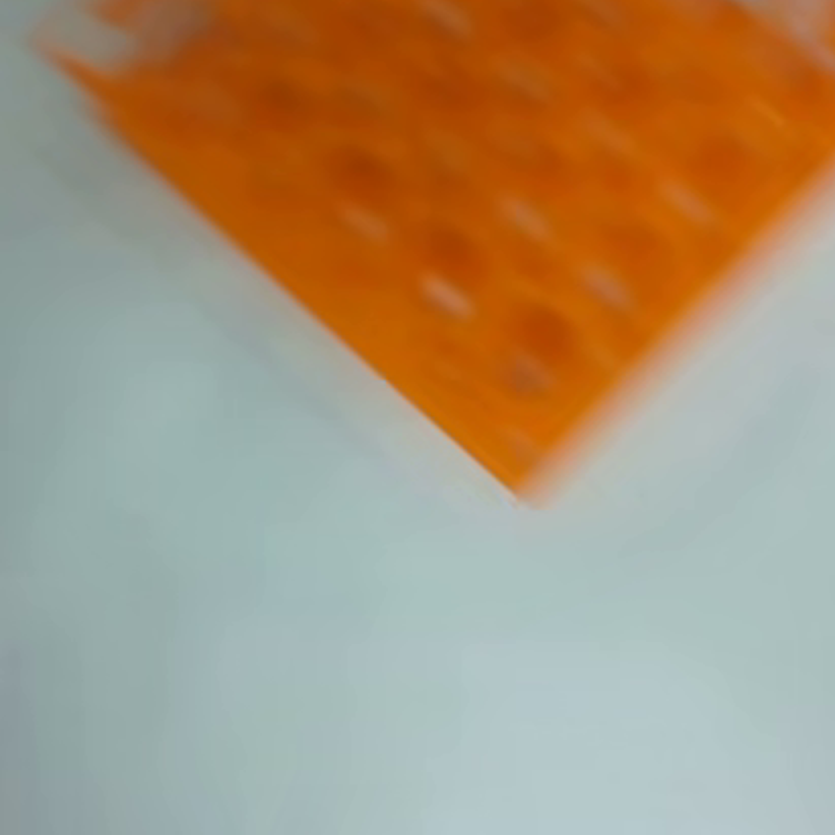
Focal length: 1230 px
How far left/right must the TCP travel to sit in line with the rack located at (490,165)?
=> 3.3 centimetres to the right
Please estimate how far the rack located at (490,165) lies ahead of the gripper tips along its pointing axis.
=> 24.2 centimetres
